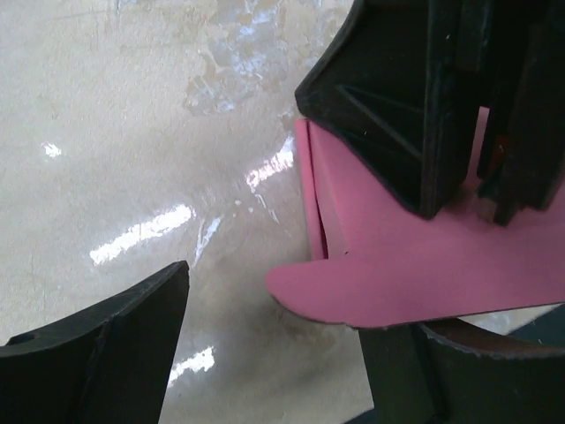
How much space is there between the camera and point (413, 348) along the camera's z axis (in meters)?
0.079

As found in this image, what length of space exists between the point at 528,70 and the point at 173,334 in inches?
5.15

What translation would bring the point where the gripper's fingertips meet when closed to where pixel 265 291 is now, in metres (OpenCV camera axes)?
(-0.004, 0.016, 0.030)

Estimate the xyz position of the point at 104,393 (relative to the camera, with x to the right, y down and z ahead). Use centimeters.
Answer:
(-4.3, 4.2, 8.0)

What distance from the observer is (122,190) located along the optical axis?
0.179 meters

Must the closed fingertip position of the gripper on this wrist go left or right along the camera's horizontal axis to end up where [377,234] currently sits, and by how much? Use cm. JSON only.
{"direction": "right", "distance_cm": 3.6}

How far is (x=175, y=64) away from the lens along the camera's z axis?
0.600 ft

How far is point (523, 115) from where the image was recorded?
67 millimetres

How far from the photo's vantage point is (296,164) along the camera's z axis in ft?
0.596

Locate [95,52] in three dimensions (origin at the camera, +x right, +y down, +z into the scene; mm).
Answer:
(-103, -87, 182)

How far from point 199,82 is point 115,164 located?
62 millimetres

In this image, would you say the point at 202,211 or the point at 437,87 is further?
the point at 202,211

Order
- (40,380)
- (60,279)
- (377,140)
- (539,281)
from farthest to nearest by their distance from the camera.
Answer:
(60,279), (377,140), (539,281), (40,380)

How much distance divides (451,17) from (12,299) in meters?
0.221

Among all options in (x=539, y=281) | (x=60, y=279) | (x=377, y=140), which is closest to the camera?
(x=539, y=281)

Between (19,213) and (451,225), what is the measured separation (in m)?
0.204

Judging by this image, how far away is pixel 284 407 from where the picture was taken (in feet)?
0.578

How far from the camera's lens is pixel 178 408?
0.175 m

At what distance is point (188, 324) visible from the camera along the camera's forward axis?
0.177 metres

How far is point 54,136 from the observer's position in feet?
0.591

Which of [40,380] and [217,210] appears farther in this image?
[217,210]

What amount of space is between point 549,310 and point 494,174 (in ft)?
0.452

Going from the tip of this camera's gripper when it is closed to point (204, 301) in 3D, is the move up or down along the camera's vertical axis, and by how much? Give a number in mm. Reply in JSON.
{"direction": "down", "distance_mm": 20}

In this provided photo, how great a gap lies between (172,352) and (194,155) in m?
0.099

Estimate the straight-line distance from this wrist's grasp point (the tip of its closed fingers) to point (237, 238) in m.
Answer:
0.038

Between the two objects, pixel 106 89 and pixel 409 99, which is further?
pixel 106 89

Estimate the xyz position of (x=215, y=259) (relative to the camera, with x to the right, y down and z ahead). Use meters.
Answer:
(-0.038, 0.023, 0.179)
